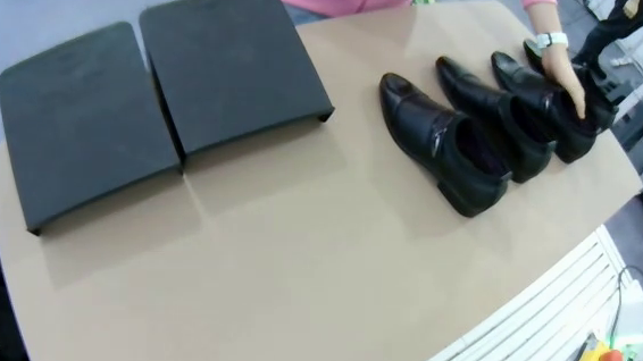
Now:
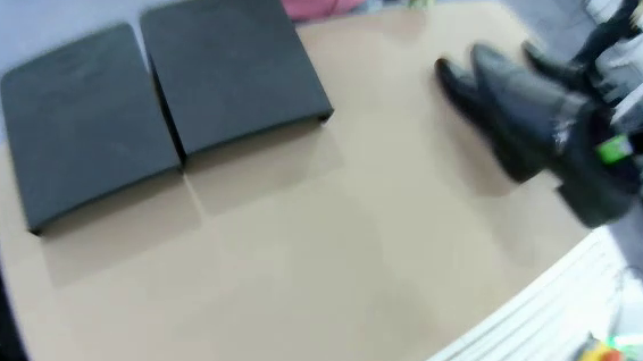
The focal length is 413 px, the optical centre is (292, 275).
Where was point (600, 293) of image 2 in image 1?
[601, 293]
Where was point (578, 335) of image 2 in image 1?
[579, 335]
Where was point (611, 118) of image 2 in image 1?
[614, 117]
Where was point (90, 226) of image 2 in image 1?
[89, 226]
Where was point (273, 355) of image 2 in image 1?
[273, 356]
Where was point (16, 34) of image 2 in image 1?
[16, 34]
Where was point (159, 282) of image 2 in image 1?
[158, 282]
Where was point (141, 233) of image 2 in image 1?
[140, 233]
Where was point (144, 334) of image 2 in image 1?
[144, 334]
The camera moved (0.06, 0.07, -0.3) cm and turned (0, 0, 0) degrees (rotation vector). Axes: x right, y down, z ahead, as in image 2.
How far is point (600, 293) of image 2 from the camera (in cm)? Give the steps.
Match in image 1: (601, 293)
Lens distortion: too large to triangulate
Depth ≈ 74.6 cm
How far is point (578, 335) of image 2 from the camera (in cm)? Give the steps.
Match in image 1: (579, 335)
Lens distortion: too large to triangulate
Depth ≈ 71.1 cm
